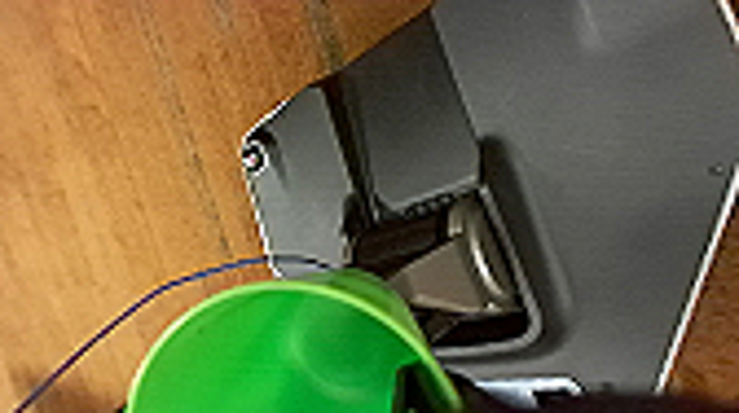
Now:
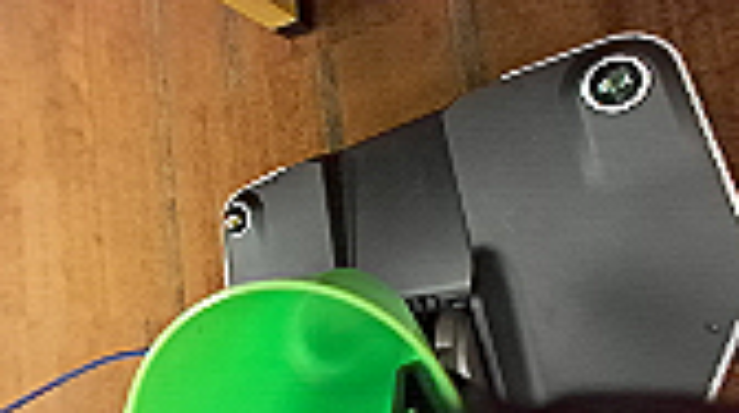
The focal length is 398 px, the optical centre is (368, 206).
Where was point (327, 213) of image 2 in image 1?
[336, 133]
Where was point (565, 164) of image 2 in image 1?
[560, 35]
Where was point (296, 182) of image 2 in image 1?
[302, 109]
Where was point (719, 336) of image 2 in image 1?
[721, 178]
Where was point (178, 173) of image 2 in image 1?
[194, 129]
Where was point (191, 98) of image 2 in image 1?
[188, 50]
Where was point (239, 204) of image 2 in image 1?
[254, 143]
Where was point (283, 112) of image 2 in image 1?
[280, 45]
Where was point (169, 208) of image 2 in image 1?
[194, 164]
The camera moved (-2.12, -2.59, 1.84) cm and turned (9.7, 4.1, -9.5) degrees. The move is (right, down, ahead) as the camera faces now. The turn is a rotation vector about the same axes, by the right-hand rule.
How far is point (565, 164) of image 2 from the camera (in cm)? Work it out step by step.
Same point in image 1: (560, 35)
Lens distortion: small
Corrected for the turn = (560, 35) rotated by (-9.7, -4.1, 9.5) degrees = (536, 142)
Parallax in x = 536 − 565 = -29 px
Pixels from centre = 536 − 368 = 168 px
Depth = (focal length × move right − pixels from centre × move ahead) / parallax = (398 × (-2.12) − 168 × 1.84) / (-29) = (-843.76 − 309.12) / (-29) = -1152.88 / (-29) = 39.8 cm
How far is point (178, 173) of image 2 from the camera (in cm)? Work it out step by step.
Same point in image 1: (194, 129)
Lens distortion: small
Corrected for the turn = (194, 129) rotated by (-9.7, -4.1, 9.5) degrees = (174, 166)
Parallax in y = 166 − 173 = -7 px, too small to triangulate
Depth ≈ 116.4 cm
